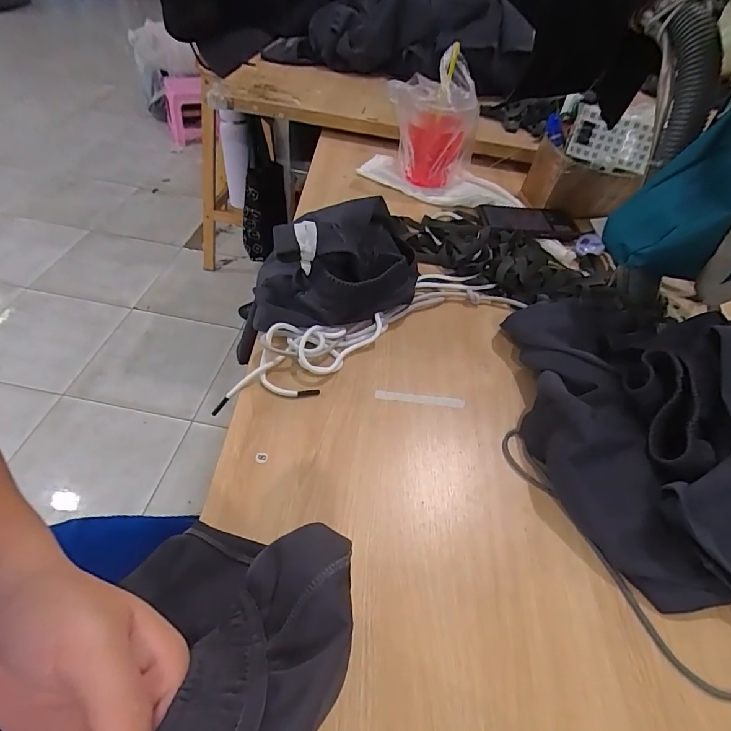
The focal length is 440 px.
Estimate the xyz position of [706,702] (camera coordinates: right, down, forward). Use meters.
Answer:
(0.248, 0.245, 0.321)

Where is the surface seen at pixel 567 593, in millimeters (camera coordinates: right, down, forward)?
(166, 188, 363)

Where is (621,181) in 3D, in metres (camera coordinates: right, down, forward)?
(0.413, -0.297, 0.713)

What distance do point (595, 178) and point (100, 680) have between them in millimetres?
844

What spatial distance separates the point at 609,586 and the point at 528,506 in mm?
86

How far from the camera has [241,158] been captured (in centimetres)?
116.3

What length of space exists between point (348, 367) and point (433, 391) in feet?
0.329

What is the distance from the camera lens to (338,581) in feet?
0.741

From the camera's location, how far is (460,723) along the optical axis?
301mm

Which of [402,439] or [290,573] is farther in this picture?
[402,439]

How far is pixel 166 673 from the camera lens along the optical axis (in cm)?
17.8

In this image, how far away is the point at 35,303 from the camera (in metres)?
1.569

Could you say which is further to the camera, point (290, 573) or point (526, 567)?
point (526, 567)

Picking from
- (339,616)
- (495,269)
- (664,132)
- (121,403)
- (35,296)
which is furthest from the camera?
(35,296)

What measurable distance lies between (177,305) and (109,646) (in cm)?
164.5

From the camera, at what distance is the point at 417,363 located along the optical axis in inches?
20.44

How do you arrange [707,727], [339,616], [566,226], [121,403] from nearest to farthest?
[339,616]
[707,727]
[566,226]
[121,403]

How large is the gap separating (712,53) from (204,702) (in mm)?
646

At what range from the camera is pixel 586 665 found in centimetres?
33.3

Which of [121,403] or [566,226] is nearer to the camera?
[566,226]

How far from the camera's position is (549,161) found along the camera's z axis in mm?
743

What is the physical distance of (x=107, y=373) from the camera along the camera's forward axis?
1.387 meters

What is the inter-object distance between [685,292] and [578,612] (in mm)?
516
